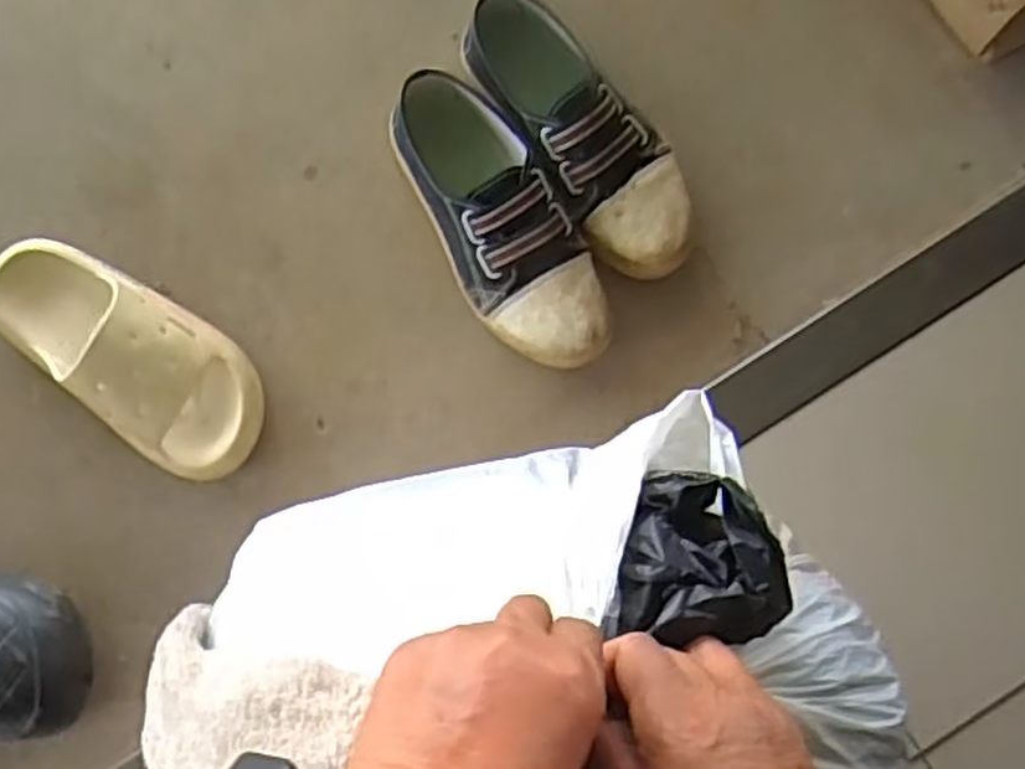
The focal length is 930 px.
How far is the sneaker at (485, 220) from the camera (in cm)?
70.5
